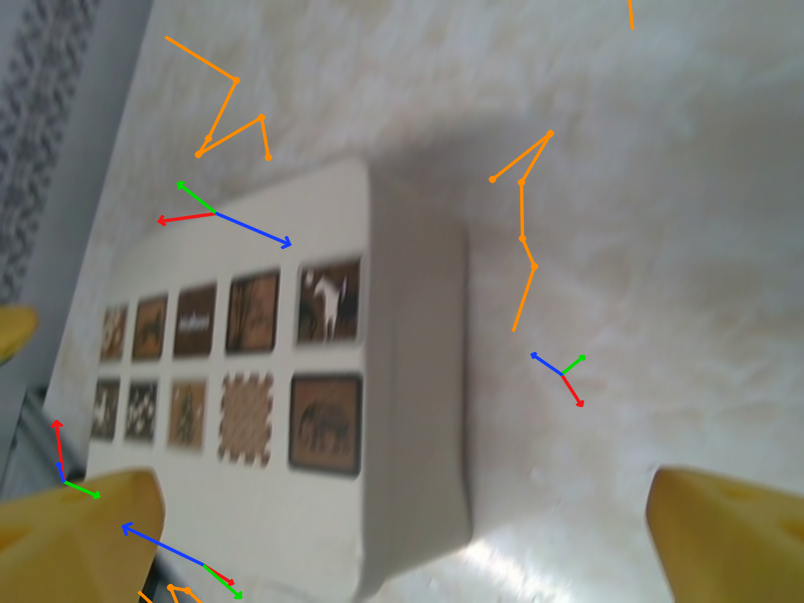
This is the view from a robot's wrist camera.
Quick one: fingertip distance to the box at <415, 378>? ~4.7 inches.
